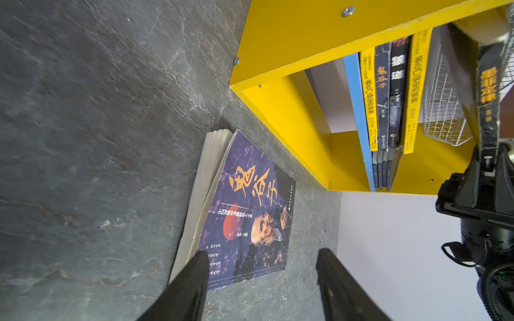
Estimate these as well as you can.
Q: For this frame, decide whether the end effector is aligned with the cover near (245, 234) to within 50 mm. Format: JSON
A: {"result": false}
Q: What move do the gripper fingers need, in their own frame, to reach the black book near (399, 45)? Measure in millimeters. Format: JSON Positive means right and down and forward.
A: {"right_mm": 129, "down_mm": -100, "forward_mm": 129}
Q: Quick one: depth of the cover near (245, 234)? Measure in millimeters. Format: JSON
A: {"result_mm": 225}
